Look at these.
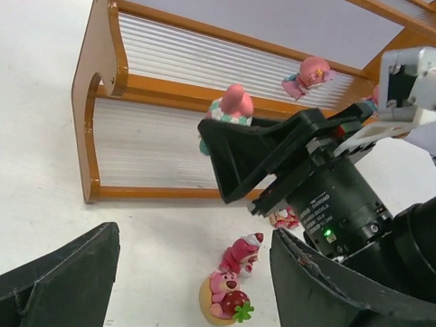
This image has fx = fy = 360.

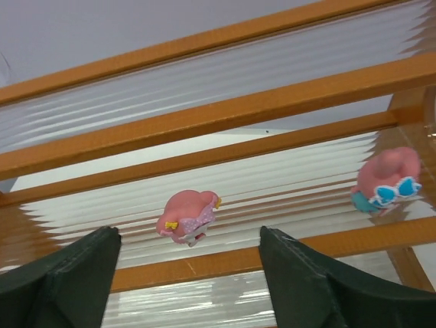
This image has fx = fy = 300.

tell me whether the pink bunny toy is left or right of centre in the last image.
right
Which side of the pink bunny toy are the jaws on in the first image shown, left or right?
left
